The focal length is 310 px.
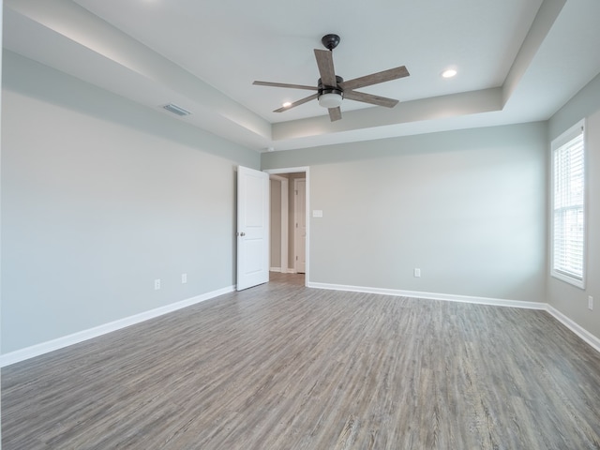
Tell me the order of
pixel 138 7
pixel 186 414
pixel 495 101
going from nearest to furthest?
pixel 186 414, pixel 138 7, pixel 495 101

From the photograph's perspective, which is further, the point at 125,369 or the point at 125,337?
the point at 125,337

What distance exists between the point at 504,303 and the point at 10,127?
5.81 metres

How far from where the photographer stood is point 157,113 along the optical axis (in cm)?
380

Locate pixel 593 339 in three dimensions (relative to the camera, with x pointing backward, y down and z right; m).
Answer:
(-2.88, 1.08, 2.77)

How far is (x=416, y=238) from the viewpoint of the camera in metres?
4.73

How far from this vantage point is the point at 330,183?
210 inches

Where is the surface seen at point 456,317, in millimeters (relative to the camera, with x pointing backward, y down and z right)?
(-3748, 1131, 1912)

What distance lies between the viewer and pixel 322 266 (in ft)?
17.7

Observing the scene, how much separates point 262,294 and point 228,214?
4.67 feet

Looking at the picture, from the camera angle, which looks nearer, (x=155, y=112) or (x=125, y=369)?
(x=125, y=369)

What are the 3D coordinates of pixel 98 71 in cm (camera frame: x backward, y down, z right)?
(-284, -142, -186)

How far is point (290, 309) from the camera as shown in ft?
13.3

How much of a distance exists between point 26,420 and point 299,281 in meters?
4.42

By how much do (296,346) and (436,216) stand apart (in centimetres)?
300

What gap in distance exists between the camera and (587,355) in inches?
106

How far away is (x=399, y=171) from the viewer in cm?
485

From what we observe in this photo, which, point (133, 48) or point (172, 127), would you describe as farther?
point (172, 127)

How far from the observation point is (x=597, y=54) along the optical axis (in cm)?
252

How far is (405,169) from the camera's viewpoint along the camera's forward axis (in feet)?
15.8

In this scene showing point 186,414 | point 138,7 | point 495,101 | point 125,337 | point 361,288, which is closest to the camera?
point 186,414

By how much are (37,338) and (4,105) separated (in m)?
1.99

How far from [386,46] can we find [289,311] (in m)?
3.18
